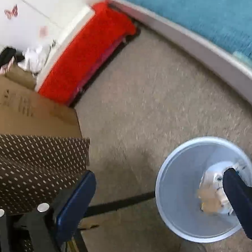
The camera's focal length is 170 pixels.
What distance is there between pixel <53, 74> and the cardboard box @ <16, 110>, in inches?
15.0 inches.

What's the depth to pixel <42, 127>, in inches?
38.6 inches.

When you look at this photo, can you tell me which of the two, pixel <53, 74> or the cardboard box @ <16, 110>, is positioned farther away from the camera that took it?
Pixel <53, 74>.

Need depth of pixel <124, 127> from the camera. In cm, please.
95.0 centimeters.

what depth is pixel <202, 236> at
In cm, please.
30.5 centimeters.

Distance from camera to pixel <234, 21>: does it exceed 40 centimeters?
No.

